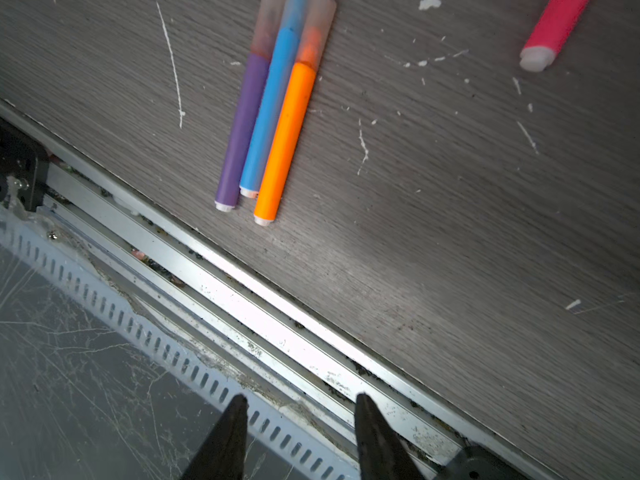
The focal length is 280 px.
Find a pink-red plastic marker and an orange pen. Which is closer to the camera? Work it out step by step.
Pink-red plastic marker: at (558, 21), depth ≈ 13.0 cm
Orange pen: at (275, 167), depth ≈ 18.4 cm
Compare the depths: 13.0 < 18.4
Closer to the camera: pink-red plastic marker
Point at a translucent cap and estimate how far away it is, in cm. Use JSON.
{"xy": [267, 26], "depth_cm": 17.2}
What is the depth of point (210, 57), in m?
0.195
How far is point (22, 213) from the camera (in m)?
0.267
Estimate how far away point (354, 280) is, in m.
0.200
